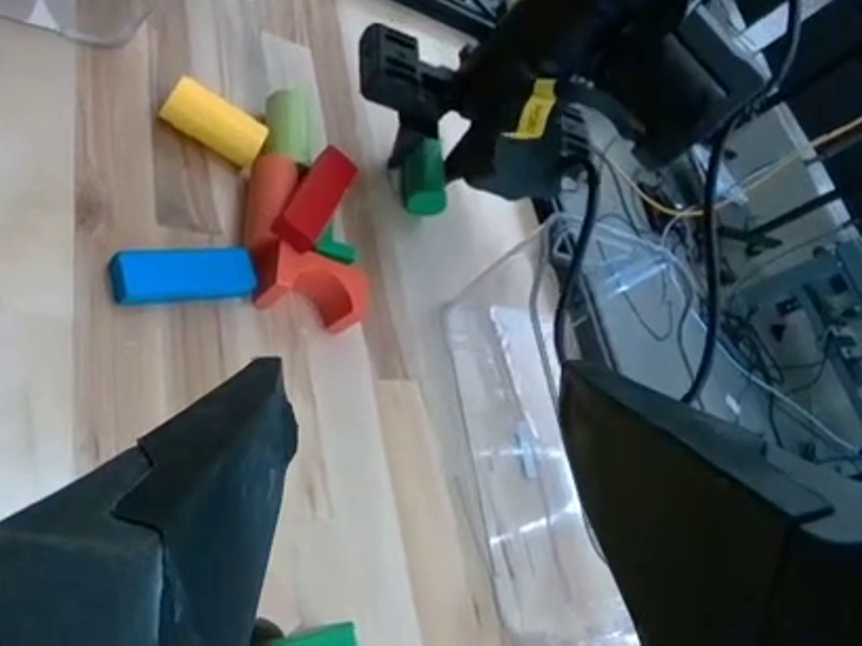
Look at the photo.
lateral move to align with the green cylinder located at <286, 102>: left 7 centimeters
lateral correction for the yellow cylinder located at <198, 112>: left
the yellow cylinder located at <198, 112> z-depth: 40 centimeters
